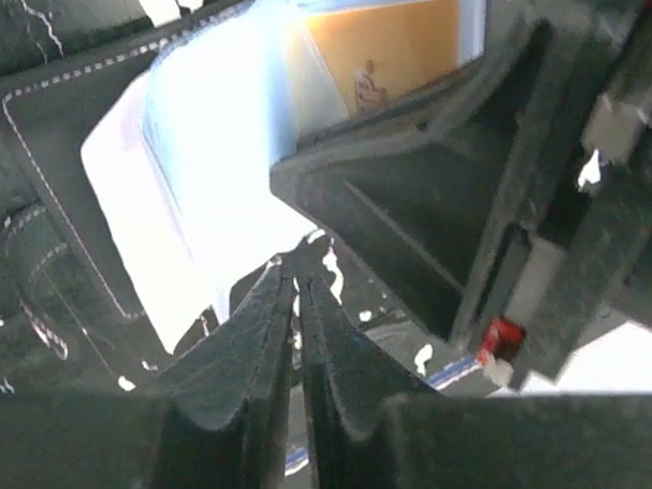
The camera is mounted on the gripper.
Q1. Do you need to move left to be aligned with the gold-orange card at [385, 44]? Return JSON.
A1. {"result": false}

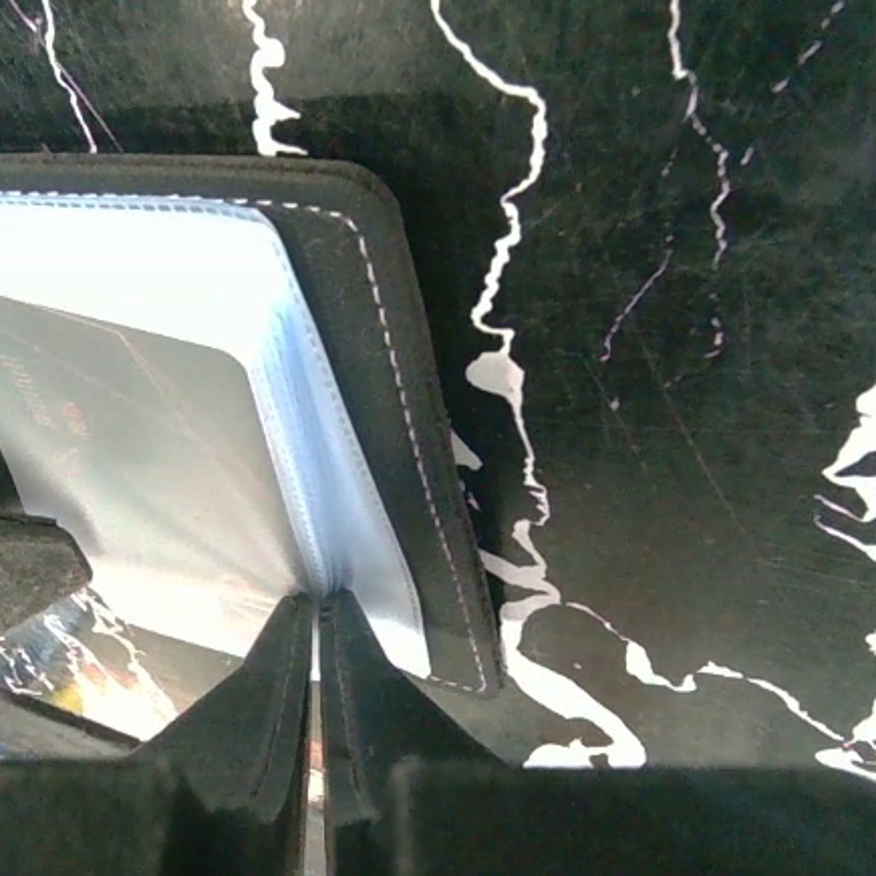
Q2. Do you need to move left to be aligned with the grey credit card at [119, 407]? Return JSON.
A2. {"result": true}

